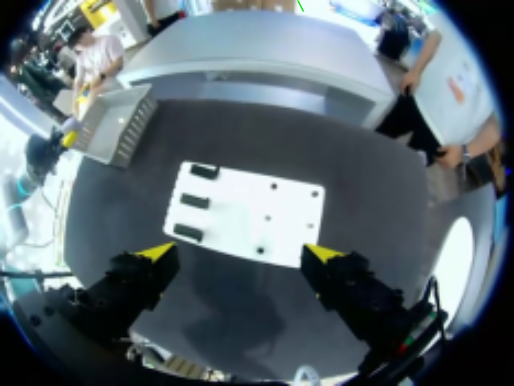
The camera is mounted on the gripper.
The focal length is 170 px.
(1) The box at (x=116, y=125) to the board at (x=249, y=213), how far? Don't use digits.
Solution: fifty-three centimetres
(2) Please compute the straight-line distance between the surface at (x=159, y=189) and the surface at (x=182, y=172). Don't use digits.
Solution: seven centimetres
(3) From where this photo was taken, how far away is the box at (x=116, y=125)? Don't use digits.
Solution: forty-two centimetres
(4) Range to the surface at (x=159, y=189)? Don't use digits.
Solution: thirty-four centimetres
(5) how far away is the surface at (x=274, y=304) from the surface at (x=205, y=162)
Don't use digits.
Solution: thirty-two centimetres
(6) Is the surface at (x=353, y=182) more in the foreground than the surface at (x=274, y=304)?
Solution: no
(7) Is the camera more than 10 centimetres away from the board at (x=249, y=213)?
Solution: yes
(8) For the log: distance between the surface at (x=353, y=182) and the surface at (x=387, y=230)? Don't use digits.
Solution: fourteen centimetres
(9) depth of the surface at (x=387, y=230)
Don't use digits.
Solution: twenty-seven centimetres
